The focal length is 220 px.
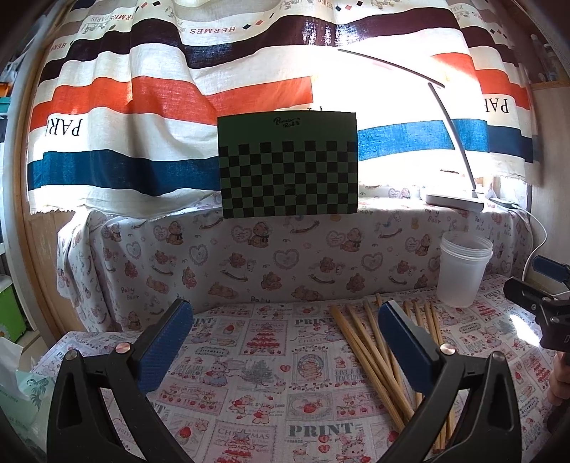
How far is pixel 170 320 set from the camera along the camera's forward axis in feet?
0.270

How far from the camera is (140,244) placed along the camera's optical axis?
1.009 ft

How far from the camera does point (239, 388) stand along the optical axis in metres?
0.176

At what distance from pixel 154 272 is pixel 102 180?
0.184m

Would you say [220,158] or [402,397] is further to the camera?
[220,158]

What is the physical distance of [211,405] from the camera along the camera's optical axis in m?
0.153

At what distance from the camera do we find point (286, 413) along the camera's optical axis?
146 mm

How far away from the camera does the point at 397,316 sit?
0.276ft

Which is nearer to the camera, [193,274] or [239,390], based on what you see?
[239,390]

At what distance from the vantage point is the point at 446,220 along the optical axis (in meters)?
0.294

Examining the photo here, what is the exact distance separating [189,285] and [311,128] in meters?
0.285

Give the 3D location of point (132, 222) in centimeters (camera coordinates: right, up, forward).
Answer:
(-24.8, 2.5, 29.8)

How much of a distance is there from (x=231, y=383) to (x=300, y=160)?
0.260m

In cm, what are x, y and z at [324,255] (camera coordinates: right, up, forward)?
(5.9, -2.5, 31.2)

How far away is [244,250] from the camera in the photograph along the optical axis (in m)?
0.309

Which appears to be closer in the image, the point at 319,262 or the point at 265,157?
the point at 265,157

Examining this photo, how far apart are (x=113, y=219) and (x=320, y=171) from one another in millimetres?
352

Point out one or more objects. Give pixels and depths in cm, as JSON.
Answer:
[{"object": "wooden chopsticks", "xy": [371, 356], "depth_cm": 19.8}]
